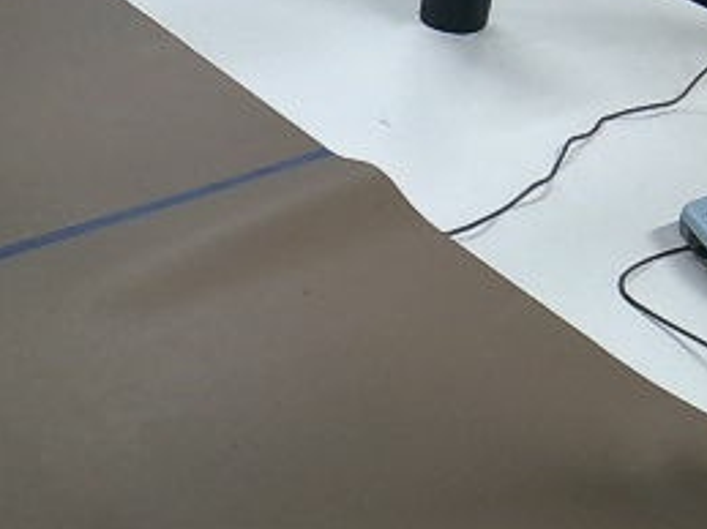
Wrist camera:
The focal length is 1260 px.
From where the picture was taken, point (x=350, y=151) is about 43.0 inches away.
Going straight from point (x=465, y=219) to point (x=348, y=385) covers 14.9 inches.
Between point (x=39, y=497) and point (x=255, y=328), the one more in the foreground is point (x=39, y=497).
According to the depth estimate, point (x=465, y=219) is 40.3 inches from the camera.
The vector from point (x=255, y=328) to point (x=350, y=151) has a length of 16.3 inches.
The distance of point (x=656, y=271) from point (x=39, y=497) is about 22.7 inches.
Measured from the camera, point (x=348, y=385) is 26.5 inches away.
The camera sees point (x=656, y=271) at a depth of 39.3 inches.
